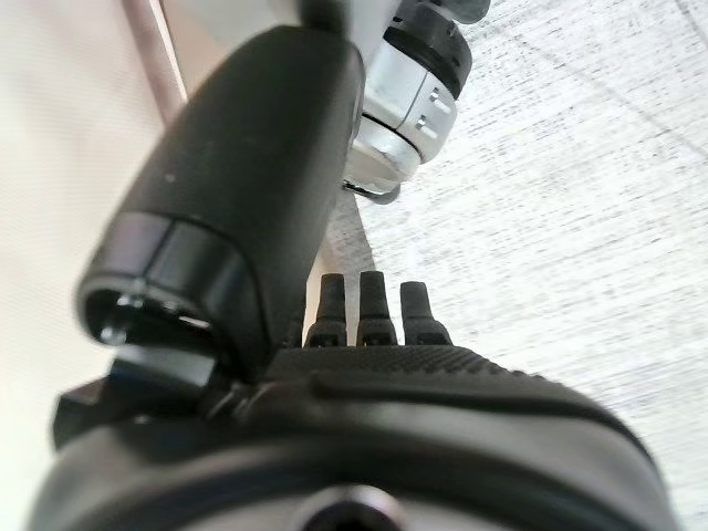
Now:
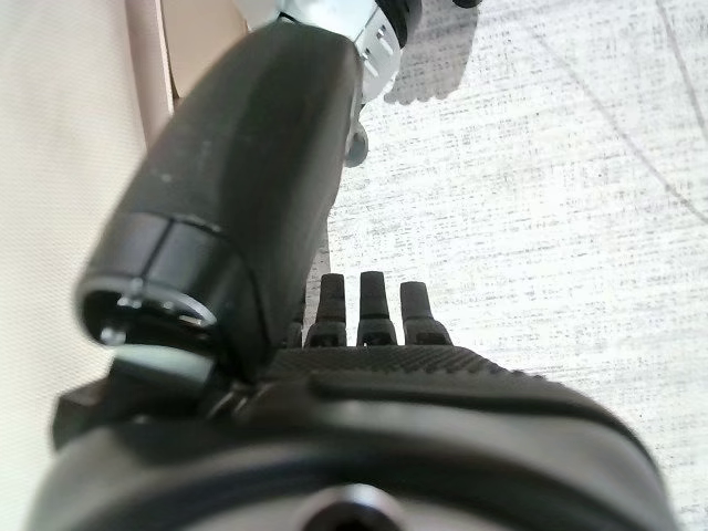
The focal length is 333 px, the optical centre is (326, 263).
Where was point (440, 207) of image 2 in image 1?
[490, 223]
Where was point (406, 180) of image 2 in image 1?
[446, 203]
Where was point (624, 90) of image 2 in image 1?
[658, 63]
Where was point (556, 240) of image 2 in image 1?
[624, 231]
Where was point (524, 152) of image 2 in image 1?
[567, 148]
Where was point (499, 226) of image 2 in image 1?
[558, 229]
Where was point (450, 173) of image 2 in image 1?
[492, 186]
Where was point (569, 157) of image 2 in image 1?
[616, 144]
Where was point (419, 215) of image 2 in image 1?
[467, 233]
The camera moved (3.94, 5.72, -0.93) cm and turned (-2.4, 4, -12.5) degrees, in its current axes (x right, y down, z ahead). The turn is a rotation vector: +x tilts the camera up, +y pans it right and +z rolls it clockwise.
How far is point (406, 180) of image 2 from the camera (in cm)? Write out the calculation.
In image 1: (446, 203)
Lens distortion: small
Without the rotation = (446, 203) rotated by (2.4, -4, 12.5) degrees = (433, 215)
Shift in y = 215 - 180 = 35 px
Pixels from centre = 215 - 263 = -48 px
Depth = (focal length * move down - pixels from centre * move ahead) / shift = (333 * 5.72 - (-48) * (-0.93)) / 35 = (1904.76 - 44.64) / 35 = 1860.12 / 35 = 53.1 cm
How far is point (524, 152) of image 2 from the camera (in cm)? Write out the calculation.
In image 1: (567, 148)
Lens distortion: small
Without the rotation = (567, 148) rotated by (2.4, -4, 12.5) degrees = (555, 189)
Shift in y = 189 - 152 = 37 px
Pixels from centre = 189 - 263 = -74 px
Depth = (focal length * move down - pixels from centre * move ahead) / shift = (333 * 5.72 - (-74) * (-0.93)) / 37 = (1904.76 - 68.82) / 37 = 1835.94 / 37 = 49.6 cm
